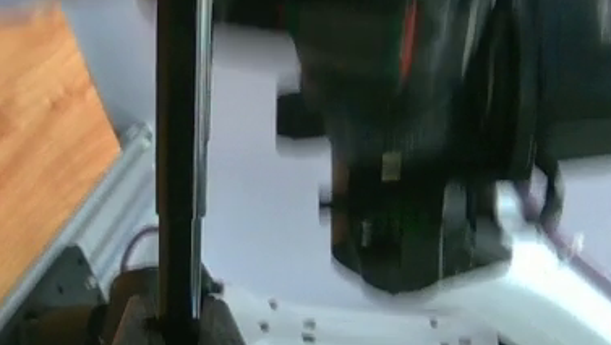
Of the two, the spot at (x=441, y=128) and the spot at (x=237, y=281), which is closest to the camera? The spot at (x=441, y=128)
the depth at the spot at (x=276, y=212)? 0.782 meters
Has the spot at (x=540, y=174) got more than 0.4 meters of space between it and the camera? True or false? False
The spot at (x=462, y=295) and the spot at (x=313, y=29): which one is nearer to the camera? The spot at (x=313, y=29)
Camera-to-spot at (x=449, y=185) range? 0.275 meters
